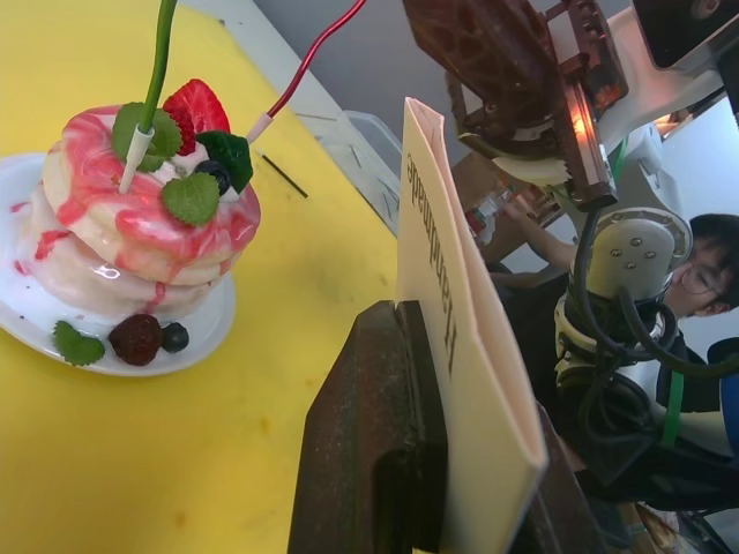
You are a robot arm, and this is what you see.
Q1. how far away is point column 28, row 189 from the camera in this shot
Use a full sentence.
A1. Looking through the camera, point column 28, row 189 is about 7.0 inches away.

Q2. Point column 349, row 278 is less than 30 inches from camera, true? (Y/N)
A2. Y

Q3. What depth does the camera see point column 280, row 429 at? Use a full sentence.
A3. Along the camera's viewing axis, point column 280, row 429 is 8.9 inches out.

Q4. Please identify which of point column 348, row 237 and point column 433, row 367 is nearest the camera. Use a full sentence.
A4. Between point column 348, row 237 and point column 433, row 367, the one closer to the camera is point column 433, row 367.

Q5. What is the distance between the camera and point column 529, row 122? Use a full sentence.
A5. In this image, the depth of point column 529, row 122 is roughly 6.8 inches.

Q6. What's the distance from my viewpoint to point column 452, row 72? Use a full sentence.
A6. Measured from the camera, point column 452, row 72 is 6.0 inches away.

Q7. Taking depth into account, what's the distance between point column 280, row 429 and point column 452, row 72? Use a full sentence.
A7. A straight line from point column 280, row 429 to point column 452, row 72 would be 7.0 inches long.

